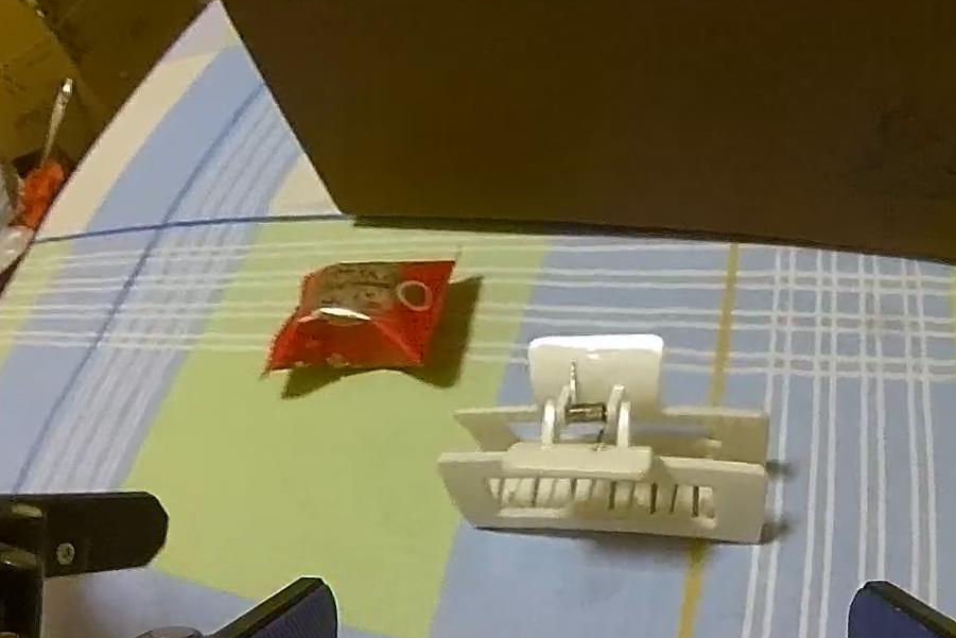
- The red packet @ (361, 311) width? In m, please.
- 0.036 metres.
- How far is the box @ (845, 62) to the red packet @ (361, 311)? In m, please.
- 0.170 metres.
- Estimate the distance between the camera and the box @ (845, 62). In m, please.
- 0.194 metres.
